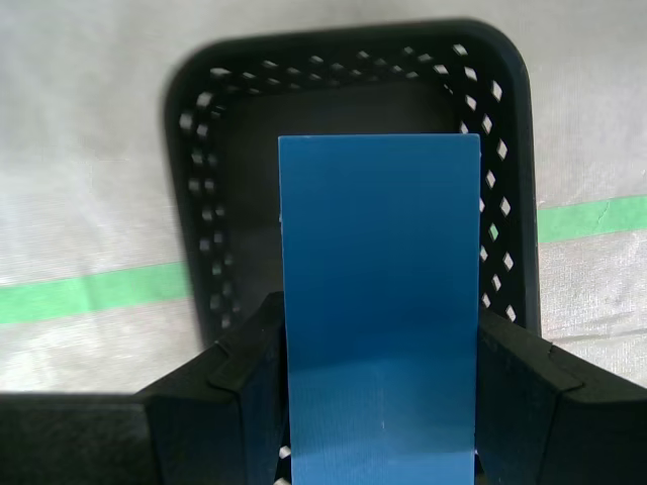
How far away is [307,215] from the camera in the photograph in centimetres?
8.0

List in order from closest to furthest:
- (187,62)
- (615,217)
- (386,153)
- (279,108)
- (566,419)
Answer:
1. (566,419)
2. (386,153)
3. (187,62)
4. (279,108)
5. (615,217)

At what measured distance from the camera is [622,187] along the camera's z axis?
220mm

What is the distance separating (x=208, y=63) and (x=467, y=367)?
0.430 ft

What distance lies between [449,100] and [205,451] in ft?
0.65

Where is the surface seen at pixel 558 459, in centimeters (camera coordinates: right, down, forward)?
(3.3, 3.1, 5.8)

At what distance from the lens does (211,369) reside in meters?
0.06

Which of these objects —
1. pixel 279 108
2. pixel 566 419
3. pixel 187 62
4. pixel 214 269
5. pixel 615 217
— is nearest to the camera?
pixel 566 419

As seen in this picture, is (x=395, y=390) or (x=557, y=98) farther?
(x=557, y=98)

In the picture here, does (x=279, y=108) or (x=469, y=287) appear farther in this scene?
(x=279, y=108)

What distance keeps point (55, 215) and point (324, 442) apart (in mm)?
183

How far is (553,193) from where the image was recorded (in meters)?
0.22

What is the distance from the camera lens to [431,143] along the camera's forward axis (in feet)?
0.26

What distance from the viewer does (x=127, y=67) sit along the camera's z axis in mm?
188

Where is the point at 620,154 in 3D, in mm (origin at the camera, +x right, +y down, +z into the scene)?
(160, -51, 217)

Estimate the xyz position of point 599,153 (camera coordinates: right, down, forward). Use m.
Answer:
(0.148, -0.051, 0.216)

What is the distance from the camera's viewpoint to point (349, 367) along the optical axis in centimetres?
8.4

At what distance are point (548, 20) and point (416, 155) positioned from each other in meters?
0.18

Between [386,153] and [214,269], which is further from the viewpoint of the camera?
[214,269]

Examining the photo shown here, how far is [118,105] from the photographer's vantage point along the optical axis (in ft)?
0.62

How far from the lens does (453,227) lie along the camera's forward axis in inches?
3.19

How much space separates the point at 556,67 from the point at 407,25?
0.11 m
